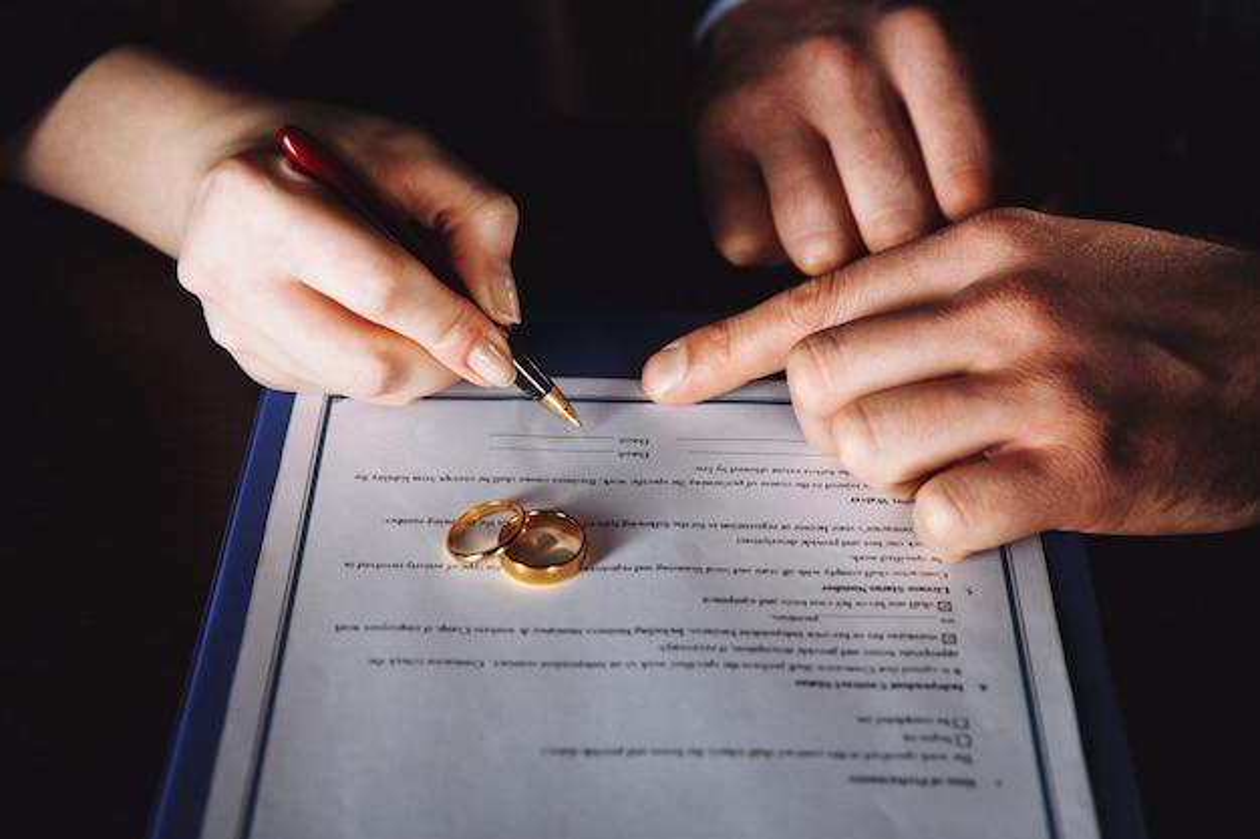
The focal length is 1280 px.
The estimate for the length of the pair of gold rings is 38 mm.
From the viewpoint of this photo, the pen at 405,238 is 366 mm away.
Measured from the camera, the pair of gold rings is 349 mm away.
